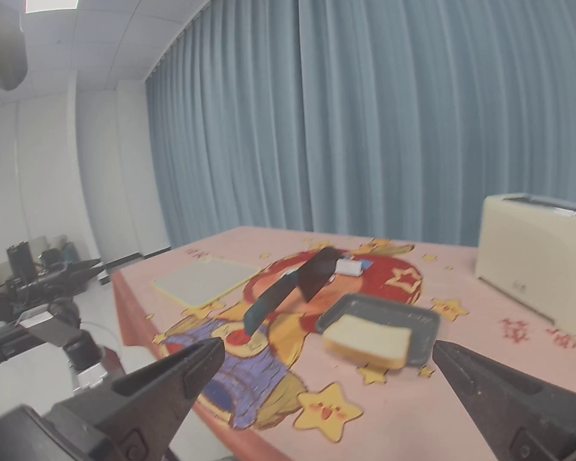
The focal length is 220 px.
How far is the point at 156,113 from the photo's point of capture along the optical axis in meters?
2.77

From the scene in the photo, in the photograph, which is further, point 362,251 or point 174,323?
point 362,251

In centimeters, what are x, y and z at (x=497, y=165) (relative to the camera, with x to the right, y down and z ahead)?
(84.6, -28.1, 63.7)

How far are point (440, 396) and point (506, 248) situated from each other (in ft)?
0.83

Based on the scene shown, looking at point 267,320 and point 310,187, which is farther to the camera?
point 310,187

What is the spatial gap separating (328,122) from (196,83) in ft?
5.31

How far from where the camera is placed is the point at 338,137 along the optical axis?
1.11 meters

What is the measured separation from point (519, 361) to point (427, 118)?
0.98 meters

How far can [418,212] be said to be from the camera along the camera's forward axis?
92.7 cm

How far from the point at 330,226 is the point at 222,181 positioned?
3.723 ft

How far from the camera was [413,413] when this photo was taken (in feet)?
0.47

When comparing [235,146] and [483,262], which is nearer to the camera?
[483,262]

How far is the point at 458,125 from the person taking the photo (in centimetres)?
69.7

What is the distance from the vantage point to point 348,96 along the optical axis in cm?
102.6

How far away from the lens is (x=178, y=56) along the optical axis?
2.11 meters

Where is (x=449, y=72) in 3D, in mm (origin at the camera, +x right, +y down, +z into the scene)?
(656, -696, 660)

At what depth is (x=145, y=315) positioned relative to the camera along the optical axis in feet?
1.30
